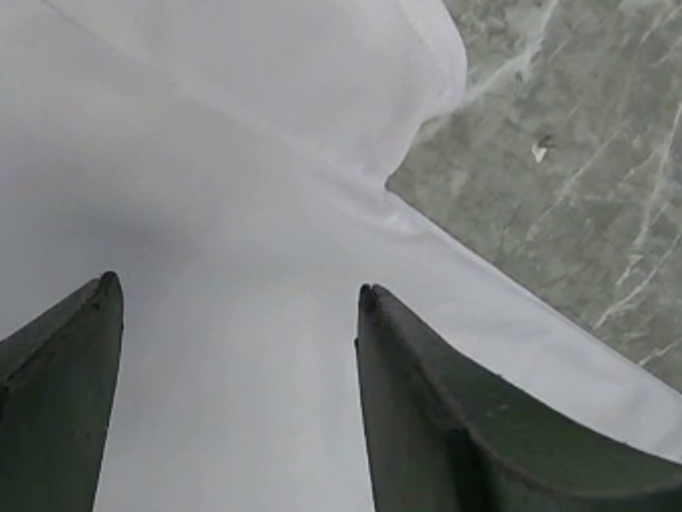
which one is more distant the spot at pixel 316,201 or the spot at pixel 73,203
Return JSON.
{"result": "spot at pixel 316,201"}

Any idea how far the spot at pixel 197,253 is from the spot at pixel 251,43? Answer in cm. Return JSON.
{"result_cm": 7.1}

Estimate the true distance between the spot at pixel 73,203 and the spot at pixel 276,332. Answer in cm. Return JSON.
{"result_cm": 9.1}

